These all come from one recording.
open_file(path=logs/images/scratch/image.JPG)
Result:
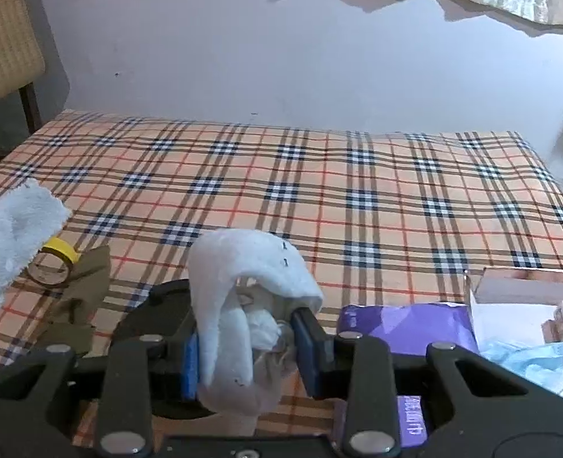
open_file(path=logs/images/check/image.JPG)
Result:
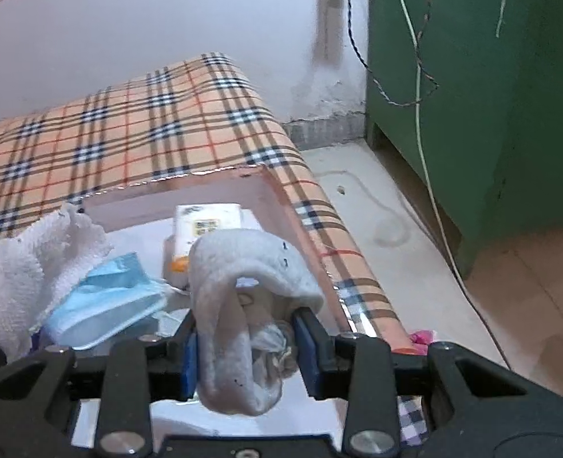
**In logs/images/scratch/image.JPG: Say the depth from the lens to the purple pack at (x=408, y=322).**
Its depth is about 272 mm.

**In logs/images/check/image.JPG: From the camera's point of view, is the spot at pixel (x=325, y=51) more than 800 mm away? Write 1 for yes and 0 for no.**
1

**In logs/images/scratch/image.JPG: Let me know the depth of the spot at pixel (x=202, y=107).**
Looks like 1140 mm.

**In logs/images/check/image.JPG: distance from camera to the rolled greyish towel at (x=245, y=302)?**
Somewhere near 124 mm.

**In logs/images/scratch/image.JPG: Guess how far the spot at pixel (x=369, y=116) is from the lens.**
Roughly 1078 mm from the viewpoint.

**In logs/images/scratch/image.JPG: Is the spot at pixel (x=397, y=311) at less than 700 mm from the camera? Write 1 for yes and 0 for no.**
1

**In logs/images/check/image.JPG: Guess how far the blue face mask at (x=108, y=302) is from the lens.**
Roughly 249 mm from the viewpoint.

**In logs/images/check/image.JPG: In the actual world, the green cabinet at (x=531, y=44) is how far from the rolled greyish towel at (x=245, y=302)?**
642 mm

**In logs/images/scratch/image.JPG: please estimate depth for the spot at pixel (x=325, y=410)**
It's roughly 298 mm from the lens.

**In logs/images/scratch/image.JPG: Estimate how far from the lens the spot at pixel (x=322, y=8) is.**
Close to 932 mm.

